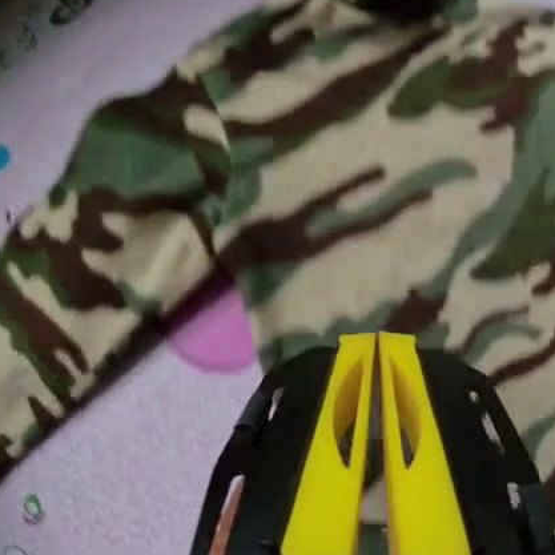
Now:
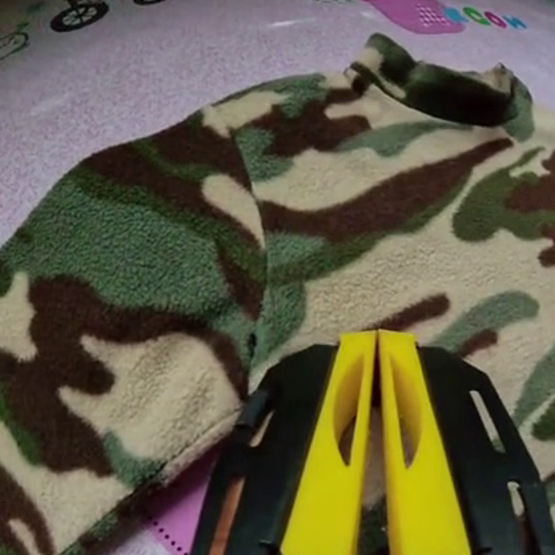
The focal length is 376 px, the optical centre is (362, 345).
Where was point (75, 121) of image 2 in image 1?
[84, 93]
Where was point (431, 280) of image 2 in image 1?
[369, 156]
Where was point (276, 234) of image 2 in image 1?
[236, 141]
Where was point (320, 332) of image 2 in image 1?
[271, 202]
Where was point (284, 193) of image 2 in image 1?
[241, 110]
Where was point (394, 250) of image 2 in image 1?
[334, 137]
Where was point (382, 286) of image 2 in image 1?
[324, 166]
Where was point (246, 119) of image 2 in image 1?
[207, 65]
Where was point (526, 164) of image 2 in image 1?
[467, 46]
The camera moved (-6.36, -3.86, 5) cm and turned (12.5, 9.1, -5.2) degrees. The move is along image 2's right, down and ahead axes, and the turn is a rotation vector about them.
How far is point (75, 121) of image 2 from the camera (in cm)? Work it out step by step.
In image 1: (84, 93)
Lens distortion: too large to triangulate
Estimated depth ≈ 16.8 cm
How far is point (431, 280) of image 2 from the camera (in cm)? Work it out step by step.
In image 1: (369, 156)
Lens distortion: too large to triangulate
Estimated depth ≈ 20.1 cm
